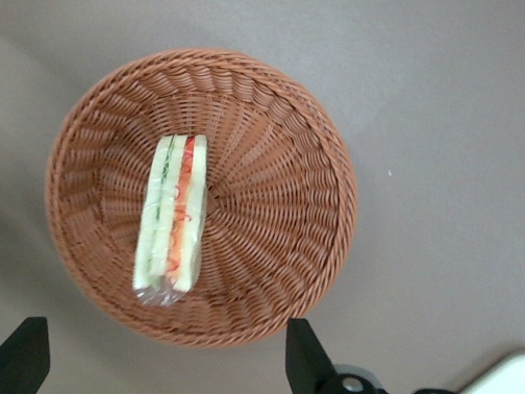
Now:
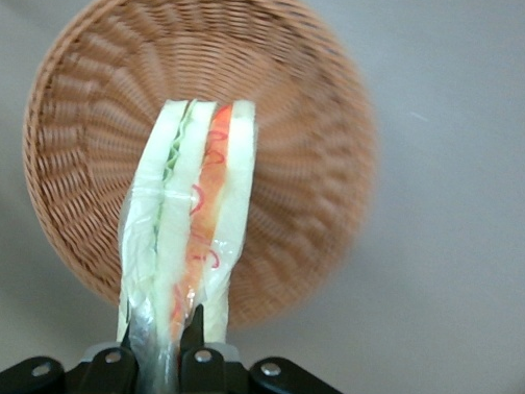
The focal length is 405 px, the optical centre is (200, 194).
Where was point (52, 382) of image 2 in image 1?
on the gripper
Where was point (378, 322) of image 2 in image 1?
[344, 333]
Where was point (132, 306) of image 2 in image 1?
moved
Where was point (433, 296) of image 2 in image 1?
[388, 313]
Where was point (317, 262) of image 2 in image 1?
[302, 293]
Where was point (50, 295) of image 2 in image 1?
[59, 311]
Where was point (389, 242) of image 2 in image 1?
[356, 271]
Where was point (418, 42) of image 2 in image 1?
[389, 113]
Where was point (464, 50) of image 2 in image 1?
[424, 123]
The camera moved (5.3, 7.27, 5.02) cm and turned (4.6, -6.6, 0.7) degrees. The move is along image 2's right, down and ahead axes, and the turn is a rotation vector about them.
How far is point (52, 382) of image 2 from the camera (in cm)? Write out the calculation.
In image 1: it moves with the camera, so can't triangulate
Depth by eye ≈ 10.5 cm
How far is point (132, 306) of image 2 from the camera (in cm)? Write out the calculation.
In image 1: it moved, so can't triangulate
Depth by eye ≈ 13.8 cm
